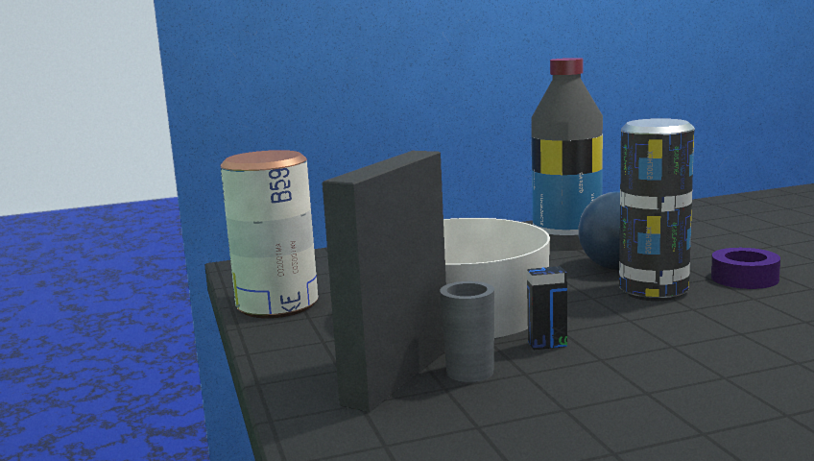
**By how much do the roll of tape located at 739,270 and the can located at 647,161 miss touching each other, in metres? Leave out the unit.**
0.03

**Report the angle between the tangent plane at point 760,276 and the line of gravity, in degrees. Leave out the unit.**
0

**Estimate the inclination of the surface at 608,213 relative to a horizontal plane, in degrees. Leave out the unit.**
51

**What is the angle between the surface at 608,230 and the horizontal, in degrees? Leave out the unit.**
76

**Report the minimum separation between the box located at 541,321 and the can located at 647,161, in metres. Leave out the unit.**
0.10

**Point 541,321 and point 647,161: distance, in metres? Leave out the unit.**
0.15

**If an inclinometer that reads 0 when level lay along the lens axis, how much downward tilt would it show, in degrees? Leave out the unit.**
15

